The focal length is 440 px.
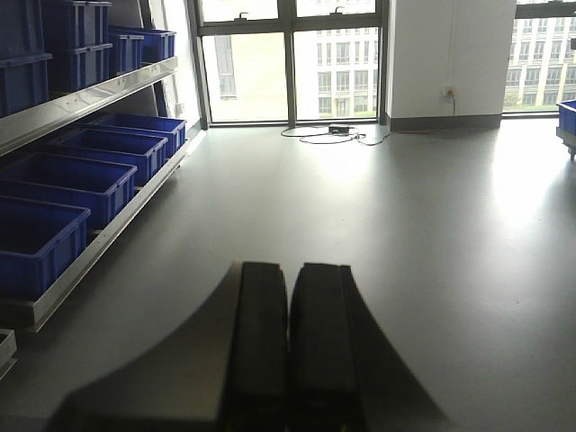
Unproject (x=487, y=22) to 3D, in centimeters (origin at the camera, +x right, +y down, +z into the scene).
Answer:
(156.4, -130.2, 337.3)

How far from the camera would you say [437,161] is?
117.06 inches

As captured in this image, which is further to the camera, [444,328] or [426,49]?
[426,49]

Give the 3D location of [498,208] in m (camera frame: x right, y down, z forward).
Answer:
(1.125, 0.064, 2.304)

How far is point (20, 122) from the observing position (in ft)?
3.85

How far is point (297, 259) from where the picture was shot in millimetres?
1962

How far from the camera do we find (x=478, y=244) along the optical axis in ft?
6.51

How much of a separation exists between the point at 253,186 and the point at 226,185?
17.3 cm

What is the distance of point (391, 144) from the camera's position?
334.5 centimetres

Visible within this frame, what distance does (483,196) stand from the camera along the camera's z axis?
243.4cm

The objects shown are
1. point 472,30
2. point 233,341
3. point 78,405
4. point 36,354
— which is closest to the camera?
point 78,405

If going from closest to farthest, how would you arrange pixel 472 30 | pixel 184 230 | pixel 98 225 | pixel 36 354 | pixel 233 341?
pixel 233 341
pixel 36 354
pixel 98 225
pixel 184 230
pixel 472 30

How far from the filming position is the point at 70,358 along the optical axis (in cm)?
143.8

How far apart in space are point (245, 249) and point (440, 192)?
1173 millimetres

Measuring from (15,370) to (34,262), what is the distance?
36.1cm

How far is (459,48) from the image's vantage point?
3419mm

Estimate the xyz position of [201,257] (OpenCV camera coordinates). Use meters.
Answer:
(-0.353, 0.281, 2.015)

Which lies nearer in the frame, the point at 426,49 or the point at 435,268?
the point at 435,268

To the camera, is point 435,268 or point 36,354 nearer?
point 36,354

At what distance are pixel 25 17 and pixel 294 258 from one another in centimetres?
131.9

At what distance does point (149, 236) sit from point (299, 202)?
0.83 meters

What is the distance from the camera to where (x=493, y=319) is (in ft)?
4.95

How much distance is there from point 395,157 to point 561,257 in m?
1.39
